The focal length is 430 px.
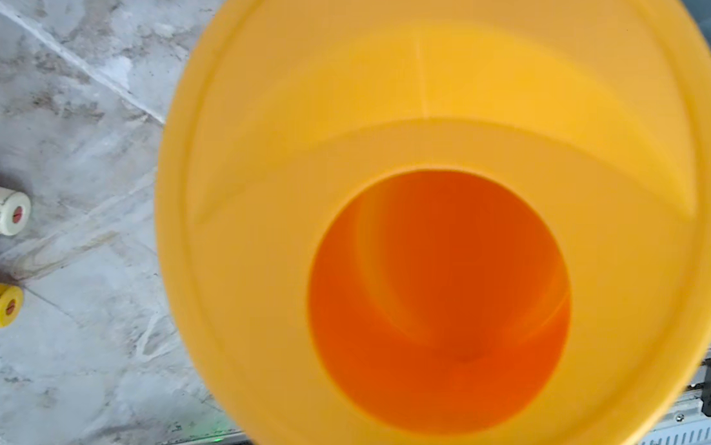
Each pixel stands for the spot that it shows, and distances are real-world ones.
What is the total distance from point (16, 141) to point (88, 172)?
4.1cm

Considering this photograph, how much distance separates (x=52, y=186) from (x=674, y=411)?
60.4cm

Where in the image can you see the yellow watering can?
(450, 207)

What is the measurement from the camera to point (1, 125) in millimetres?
329

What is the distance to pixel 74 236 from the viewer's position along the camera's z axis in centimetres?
35.0

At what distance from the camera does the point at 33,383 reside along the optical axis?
38.4 cm

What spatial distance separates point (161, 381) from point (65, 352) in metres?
0.068

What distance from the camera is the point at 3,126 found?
0.329m

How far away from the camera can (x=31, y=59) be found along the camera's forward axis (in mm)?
318

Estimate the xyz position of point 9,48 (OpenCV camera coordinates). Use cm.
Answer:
(-20.3, -9.8, 31.6)

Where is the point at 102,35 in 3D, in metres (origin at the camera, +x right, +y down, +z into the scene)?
(-0.152, -0.109, 0.314)

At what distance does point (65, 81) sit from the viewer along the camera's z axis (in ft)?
1.055

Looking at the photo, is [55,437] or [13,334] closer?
[13,334]

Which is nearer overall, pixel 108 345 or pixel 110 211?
pixel 110 211

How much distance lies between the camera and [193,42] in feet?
1.033

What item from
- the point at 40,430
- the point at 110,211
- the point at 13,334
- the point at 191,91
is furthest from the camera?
the point at 40,430

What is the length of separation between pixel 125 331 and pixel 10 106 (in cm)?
15.9

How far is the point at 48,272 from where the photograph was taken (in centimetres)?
35.8
